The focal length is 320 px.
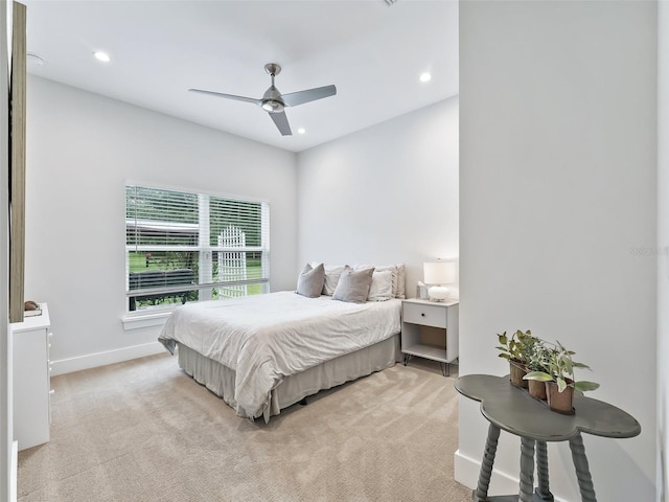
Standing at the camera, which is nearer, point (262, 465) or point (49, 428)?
point (262, 465)

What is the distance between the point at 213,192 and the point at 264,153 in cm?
112

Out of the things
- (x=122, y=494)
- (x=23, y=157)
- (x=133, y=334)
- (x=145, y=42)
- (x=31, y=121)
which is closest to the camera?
(x=23, y=157)

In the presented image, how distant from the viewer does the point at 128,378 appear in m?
3.09

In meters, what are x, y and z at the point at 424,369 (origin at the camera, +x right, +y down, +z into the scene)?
(0.95, 1.25, 3.31)

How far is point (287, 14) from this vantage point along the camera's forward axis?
7.43ft

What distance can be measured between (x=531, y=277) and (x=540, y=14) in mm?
1203

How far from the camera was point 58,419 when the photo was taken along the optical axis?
232cm

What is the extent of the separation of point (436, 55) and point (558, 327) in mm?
2458

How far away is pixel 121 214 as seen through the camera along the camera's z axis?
142 inches

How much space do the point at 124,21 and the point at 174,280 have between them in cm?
273

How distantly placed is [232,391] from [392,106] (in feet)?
11.3

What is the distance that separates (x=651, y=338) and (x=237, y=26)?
9.99 feet

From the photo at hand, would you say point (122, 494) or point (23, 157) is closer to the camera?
point (23, 157)

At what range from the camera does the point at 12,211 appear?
1.05 metres

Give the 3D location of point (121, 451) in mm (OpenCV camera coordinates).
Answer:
(-1319, 1241, 1954)

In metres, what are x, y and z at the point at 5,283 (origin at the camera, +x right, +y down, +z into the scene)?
(-0.89, 0.09, 0.85)

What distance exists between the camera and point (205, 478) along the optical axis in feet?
5.65

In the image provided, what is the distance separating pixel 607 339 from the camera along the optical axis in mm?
1284

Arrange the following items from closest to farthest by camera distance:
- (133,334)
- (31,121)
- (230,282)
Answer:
1. (31,121)
2. (133,334)
3. (230,282)

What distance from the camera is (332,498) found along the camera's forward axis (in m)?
1.58

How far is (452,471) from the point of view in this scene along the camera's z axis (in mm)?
1754

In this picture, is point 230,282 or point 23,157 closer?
point 23,157
